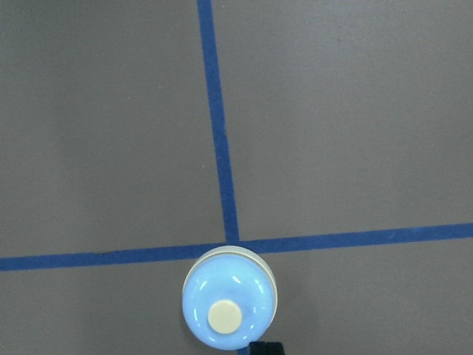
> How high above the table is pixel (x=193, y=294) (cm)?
3.7 centimetres
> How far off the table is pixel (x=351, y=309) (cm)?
0.0 centimetres
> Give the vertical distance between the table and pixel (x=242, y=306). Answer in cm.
4.2 centimetres
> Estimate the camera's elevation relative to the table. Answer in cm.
23.8 centimetres
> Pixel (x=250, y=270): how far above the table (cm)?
3.2 centimetres
